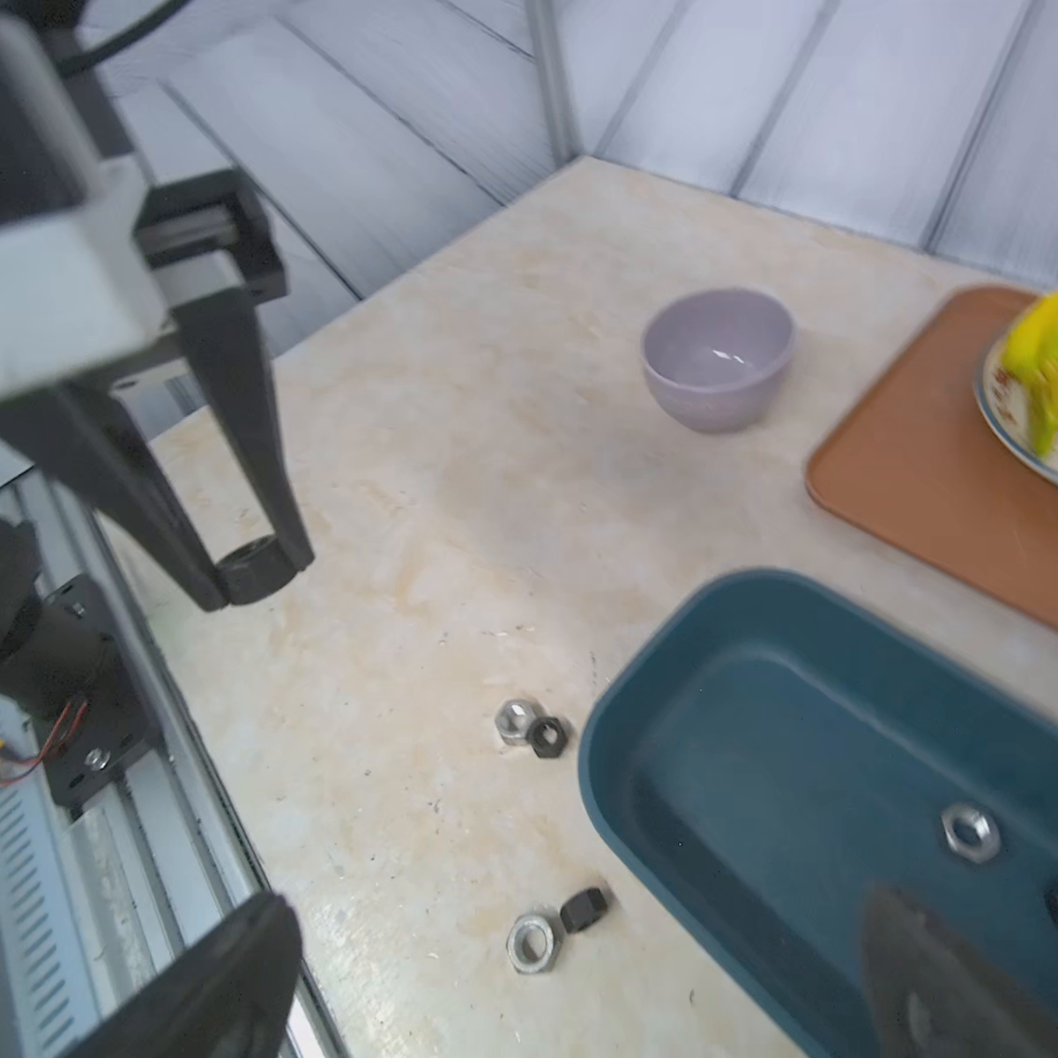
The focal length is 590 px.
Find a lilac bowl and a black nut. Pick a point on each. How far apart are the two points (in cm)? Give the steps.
Lilac bowl: at (718, 343), depth ≈ 48.0 cm
Black nut: at (584, 909), depth ≈ 29.2 cm
Gap in the image plane ≈ 34.3 cm
Depth gap = 48.0 − 29.2 = 18.8 cm
Distance = √(gap in the image plane² + depth gap²) = √(34.3² + 18.8²) = 39.1 cm
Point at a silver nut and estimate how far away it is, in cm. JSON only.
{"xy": [531, 945], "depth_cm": 30.0}
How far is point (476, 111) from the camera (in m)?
0.739
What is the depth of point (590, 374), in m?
0.522
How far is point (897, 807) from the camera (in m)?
0.300
